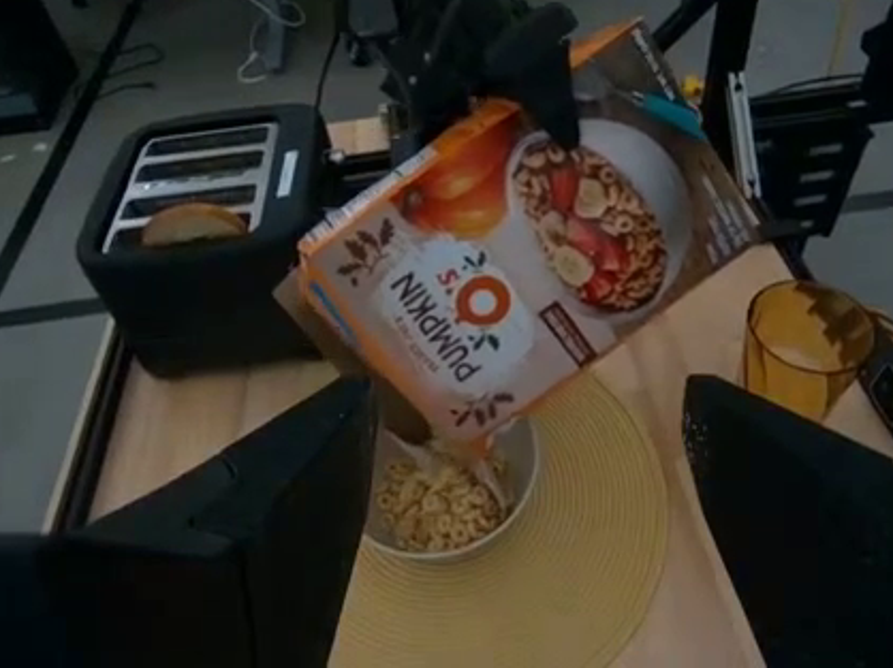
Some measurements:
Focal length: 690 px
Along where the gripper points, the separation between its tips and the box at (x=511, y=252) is 38.4 cm.
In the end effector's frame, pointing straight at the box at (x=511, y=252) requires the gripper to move down.
